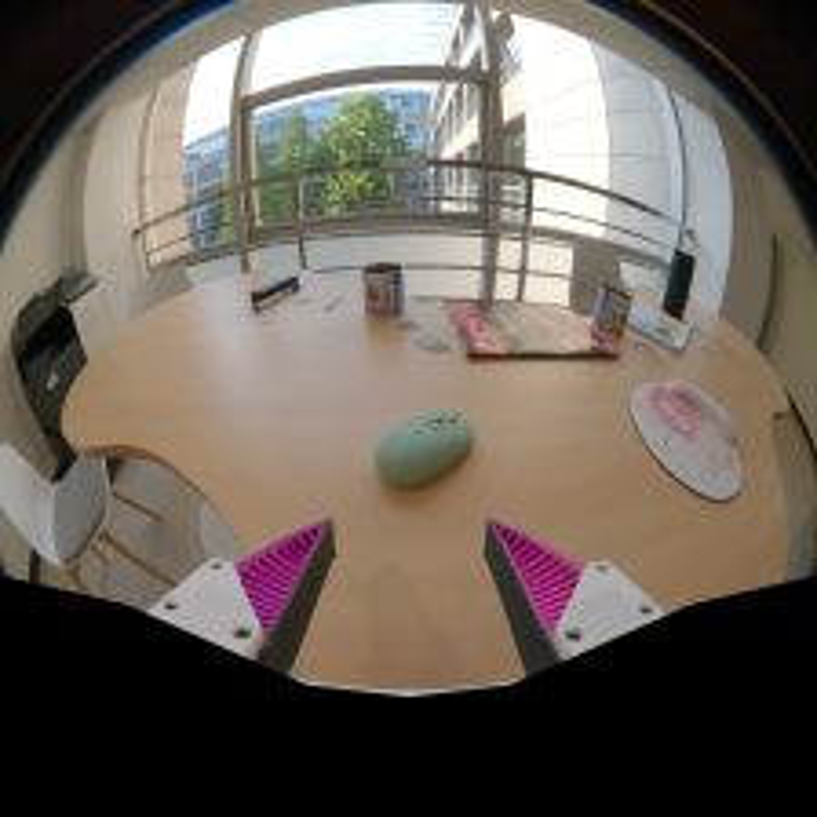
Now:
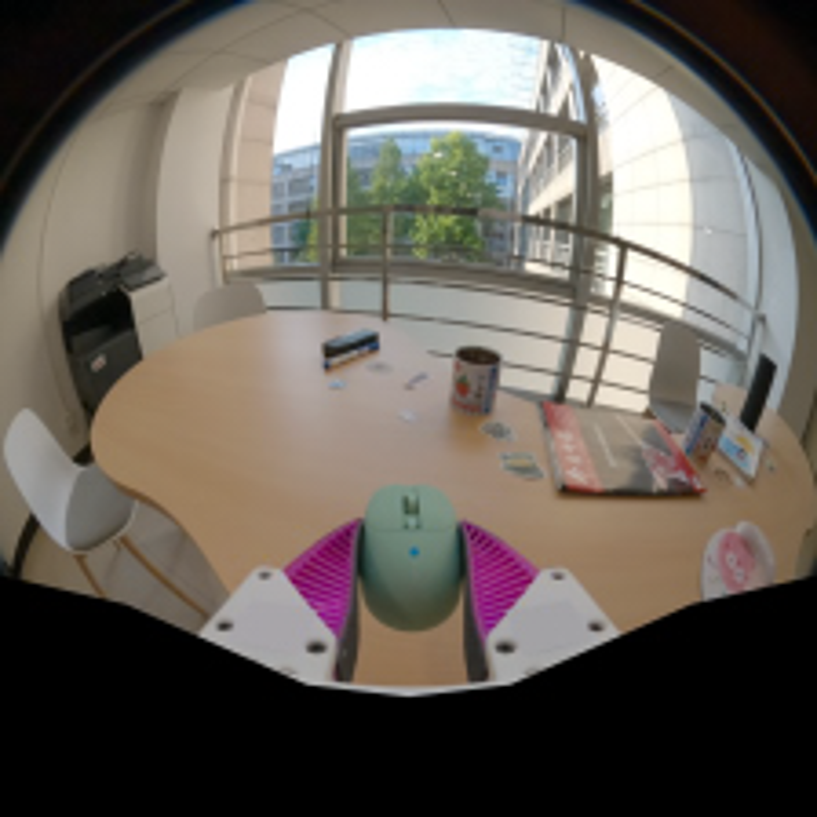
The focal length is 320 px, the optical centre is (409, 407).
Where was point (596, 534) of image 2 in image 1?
[507, 384]
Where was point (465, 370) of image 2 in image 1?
[371, 280]
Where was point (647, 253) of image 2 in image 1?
[560, 180]
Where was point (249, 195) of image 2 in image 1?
[164, 189]
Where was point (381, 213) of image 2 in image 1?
[291, 181]
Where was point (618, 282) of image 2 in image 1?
[528, 208]
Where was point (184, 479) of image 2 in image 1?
[148, 420]
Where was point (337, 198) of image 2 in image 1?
[247, 175]
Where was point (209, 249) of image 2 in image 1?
[133, 248]
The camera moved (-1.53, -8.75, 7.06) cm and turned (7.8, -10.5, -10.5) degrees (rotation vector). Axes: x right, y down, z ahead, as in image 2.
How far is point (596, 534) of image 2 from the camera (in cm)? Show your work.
In image 1: (507, 384)
Lens distortion: too large to triangulate
Estimated depth ≈ 28.5 cm
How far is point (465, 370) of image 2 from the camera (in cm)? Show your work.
In image 1: (371, 280)
Lens distortion: too large to triangulate
Estimated depth ≈ 45.2 cm
